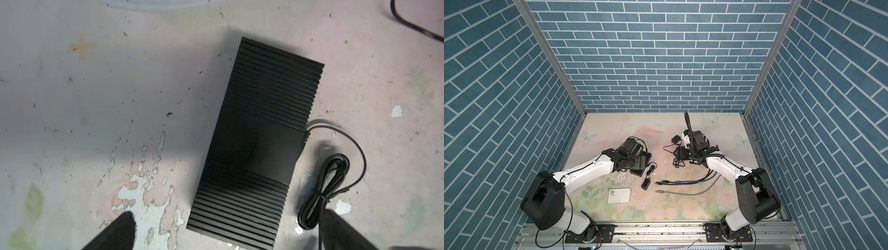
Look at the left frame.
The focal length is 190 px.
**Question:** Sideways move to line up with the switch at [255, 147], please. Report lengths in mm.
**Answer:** 23 right

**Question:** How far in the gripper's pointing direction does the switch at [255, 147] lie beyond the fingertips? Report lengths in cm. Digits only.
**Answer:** 5.3

